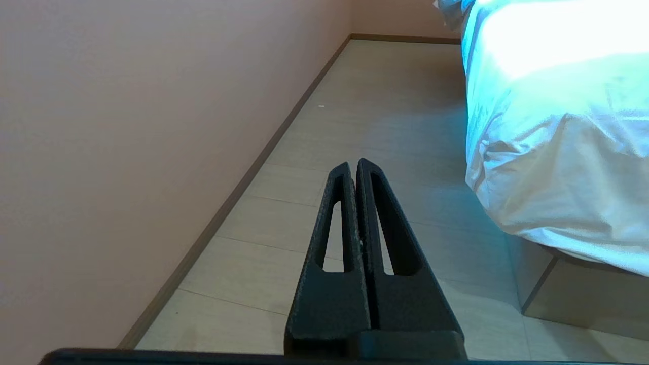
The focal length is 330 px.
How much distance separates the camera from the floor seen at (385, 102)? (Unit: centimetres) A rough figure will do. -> around 174 cm
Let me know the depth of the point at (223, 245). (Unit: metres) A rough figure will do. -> around 1.00 m
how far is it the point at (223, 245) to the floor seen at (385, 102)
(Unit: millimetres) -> around 1147 mm
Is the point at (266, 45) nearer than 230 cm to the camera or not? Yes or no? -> yes
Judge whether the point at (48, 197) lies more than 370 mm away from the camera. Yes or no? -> yes
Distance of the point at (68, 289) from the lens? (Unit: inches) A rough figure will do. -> around 23 in
